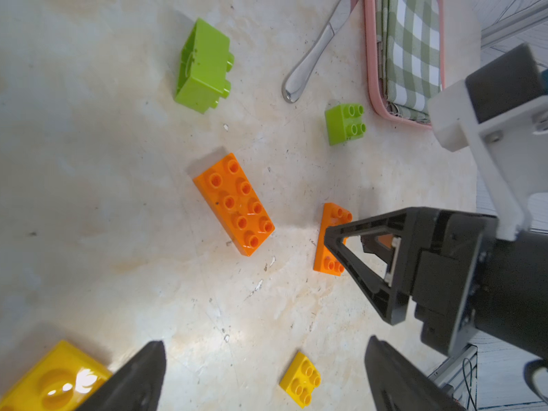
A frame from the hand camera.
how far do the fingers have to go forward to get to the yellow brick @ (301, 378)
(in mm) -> 58 mm.
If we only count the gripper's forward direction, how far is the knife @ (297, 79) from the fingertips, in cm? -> 16.8 cm.
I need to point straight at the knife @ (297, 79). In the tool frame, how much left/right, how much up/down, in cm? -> Right: 3.2 cm, up: 9.8 cm.
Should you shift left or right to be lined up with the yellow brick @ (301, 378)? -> Right.
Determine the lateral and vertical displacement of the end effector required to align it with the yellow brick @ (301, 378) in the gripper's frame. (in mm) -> Right: 36 mm, down: 120 mm.
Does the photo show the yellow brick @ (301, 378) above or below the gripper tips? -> Below.
